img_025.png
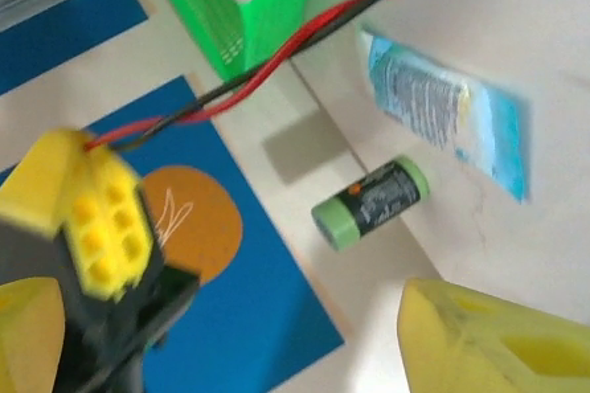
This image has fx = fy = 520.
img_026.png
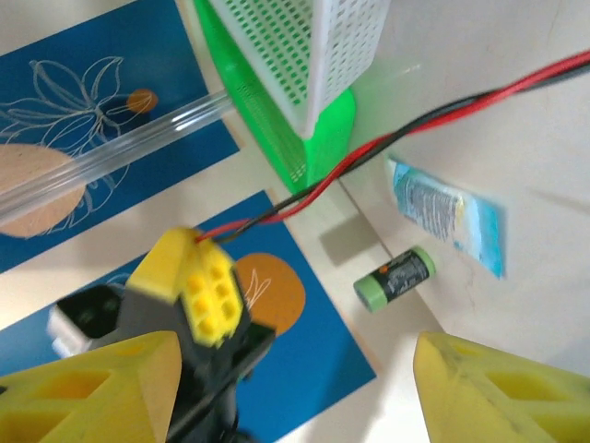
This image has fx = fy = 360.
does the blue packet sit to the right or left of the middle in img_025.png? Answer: right
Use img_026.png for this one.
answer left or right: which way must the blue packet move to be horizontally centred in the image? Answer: left
